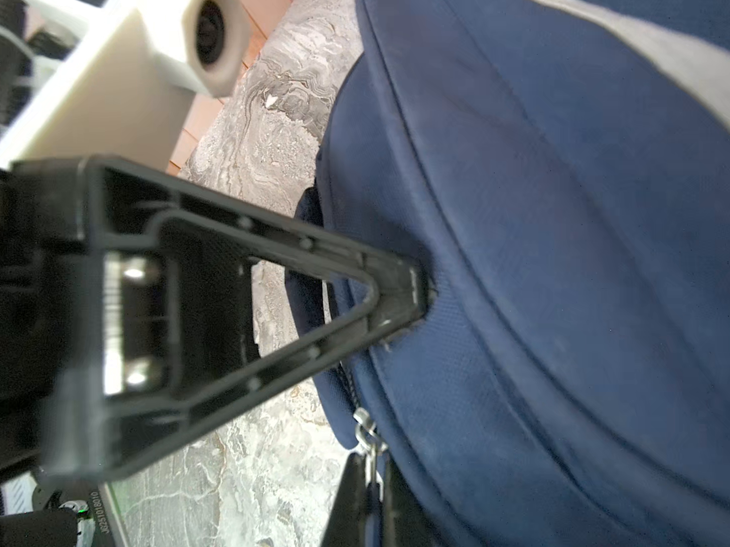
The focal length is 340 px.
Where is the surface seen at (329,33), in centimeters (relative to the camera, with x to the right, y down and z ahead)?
(-4.3, -27.7, 41.9)

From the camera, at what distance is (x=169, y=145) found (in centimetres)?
11.8

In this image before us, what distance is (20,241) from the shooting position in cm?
7.2

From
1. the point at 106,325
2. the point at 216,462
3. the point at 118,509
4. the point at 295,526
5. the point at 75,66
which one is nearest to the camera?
the point at 106,325

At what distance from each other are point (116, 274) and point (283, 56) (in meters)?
0.475

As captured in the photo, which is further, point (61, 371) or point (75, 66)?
point (75, 66)

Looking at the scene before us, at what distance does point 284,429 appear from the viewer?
0.824 feet

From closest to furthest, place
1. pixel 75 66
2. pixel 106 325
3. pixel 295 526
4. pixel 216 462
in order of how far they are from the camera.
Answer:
pixel 106 325
pixel 75 66
pixel 295 526
pixel 216 462

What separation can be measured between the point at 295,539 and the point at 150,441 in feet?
0.640

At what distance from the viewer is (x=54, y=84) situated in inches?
3.44

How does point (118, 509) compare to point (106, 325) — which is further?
point (118, 509)

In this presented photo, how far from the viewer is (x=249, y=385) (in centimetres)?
8.0

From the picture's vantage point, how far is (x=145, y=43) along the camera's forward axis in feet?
0.329

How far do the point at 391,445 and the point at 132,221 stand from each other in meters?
0.082

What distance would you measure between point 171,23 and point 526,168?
0.106 m

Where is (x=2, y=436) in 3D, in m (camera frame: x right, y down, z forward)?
(-0.071, 0.030, 0.067)

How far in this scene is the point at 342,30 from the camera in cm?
40.8

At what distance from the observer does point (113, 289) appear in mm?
68

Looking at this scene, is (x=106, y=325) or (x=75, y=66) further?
(x=75, y=66)

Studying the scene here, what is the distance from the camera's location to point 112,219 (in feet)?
0.238

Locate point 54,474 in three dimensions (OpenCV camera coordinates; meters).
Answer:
(-0.061, 0.037, 0.067)

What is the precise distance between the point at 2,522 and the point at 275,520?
21.9cm

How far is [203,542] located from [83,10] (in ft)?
0.990
